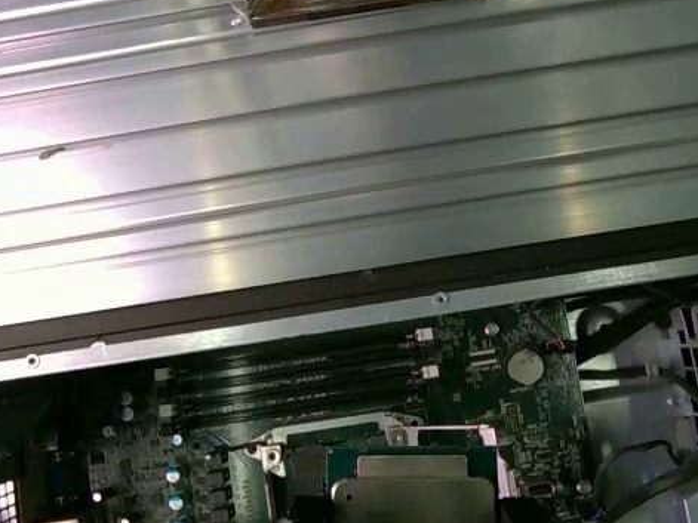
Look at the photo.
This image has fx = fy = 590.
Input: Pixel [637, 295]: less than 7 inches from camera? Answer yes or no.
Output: No.
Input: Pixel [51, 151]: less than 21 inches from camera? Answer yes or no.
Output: Yes.
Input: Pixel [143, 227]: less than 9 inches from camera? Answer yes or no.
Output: No.
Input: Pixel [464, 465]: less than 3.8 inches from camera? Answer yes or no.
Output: No.
